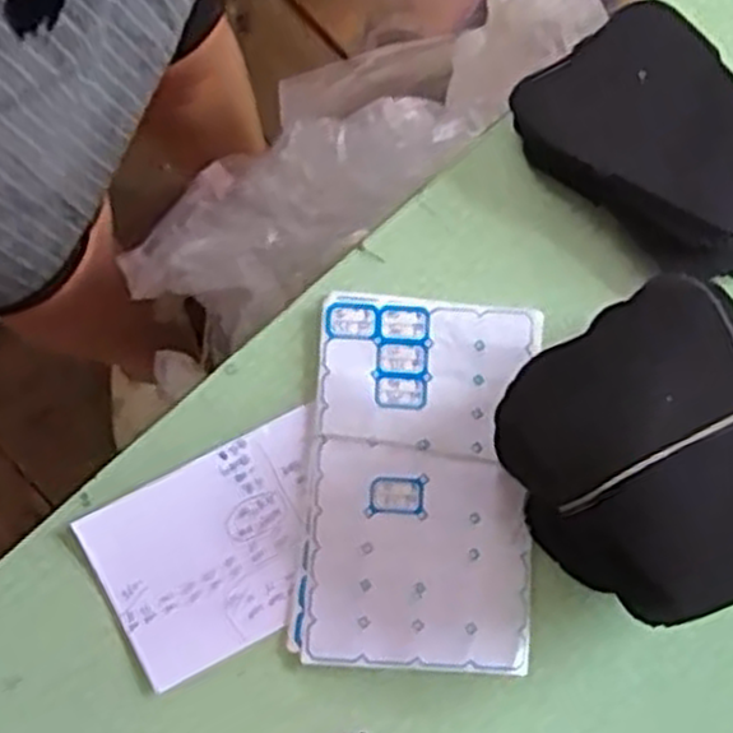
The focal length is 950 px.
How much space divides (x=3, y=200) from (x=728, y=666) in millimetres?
474

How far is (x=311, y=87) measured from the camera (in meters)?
0.818

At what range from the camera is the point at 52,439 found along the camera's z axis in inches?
46.38

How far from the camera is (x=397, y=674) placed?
482 mm

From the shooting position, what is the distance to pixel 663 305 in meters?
0.449

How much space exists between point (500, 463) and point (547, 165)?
0.589ft

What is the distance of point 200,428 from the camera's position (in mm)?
532

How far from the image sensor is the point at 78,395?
1.203 metres

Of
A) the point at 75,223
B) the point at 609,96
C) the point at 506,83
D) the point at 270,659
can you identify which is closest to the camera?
the point at 270,659

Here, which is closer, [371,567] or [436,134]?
[371,567]

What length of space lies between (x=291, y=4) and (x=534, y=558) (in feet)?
3.209

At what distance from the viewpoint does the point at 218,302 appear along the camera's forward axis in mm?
796

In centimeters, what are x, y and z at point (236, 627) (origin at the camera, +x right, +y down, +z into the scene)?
(-6.9, 14.0, 49.5)

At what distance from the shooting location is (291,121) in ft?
2.651

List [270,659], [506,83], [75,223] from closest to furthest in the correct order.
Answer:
[270,659]
[75,223]
[506,83]

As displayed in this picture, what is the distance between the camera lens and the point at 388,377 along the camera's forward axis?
0.529 meters

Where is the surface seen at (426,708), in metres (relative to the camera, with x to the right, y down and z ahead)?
(0.031, 0.179, 0.480)

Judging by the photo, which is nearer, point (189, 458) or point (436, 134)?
point (189, 458)

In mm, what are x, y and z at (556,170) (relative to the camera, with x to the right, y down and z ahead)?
(110, -111, 565)

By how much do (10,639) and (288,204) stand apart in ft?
1.166

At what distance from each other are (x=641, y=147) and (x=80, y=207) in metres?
0.356

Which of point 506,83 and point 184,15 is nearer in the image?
point 184,15

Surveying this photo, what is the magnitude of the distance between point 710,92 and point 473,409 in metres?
0.223
